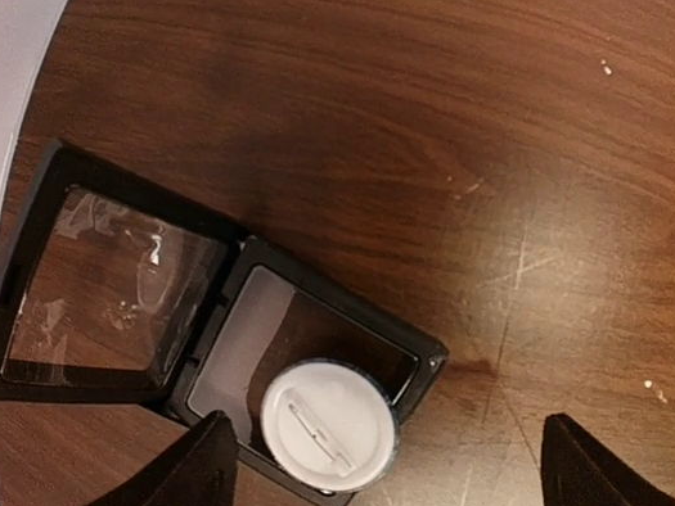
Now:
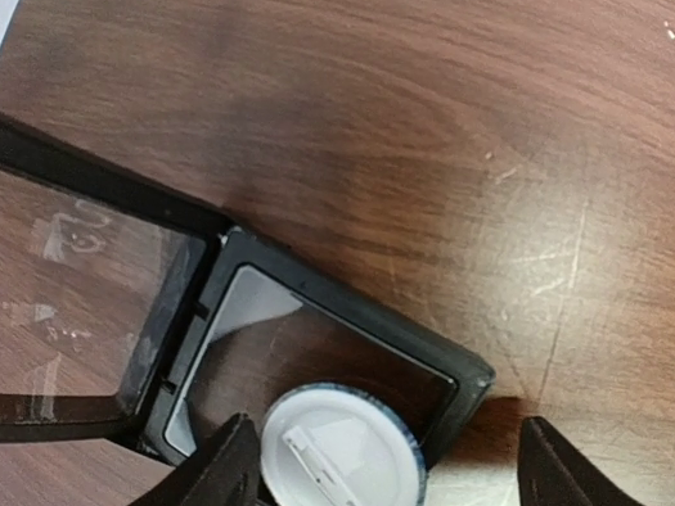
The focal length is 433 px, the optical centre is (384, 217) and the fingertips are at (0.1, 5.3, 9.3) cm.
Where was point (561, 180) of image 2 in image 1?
[508, 196]
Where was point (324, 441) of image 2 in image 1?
[319, 404]
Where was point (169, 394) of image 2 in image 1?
[193, 368]
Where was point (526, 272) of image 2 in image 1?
[481, 269]
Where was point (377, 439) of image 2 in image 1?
[361, 401]
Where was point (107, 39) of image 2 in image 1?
[137, 80]
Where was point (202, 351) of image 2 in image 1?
[222, 332]
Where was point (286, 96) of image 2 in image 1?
[290, 133]
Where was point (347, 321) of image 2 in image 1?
[338, 310]
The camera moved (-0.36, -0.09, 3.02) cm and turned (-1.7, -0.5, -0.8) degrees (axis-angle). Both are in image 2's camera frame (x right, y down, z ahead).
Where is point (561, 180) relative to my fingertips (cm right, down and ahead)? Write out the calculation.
Match in image 1: (508, 196)
Lens distortion: too large to triangulate
Depth ≈ 10.1 cm
Right of the camera ≈ 4.4 cm
Down from the camera ≈ -0.9 cm
Offset = (right, down, depth) - fingertips = (4.4, -0.9, 10.1) - (0.1, 5.3, 9.3) = (4.3, -6.2, 0.8) cm
Between the fingers? no
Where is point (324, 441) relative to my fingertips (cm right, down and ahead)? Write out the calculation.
Match in image 1: (319, 404)
Lens distortion: too large to triangulate
Depth ≈ 8.9 cm
Right of the camera ≈ -1.4 cm
Down from the camera ≈ 5.1 cm
Offset = (right, down, depth) - fingertips = (-1.4, 5.1, 8.9) - (0.1, 5.3, 9.3) = (-1.5, -0.2, -0.4) cm
Between the fingers? yes
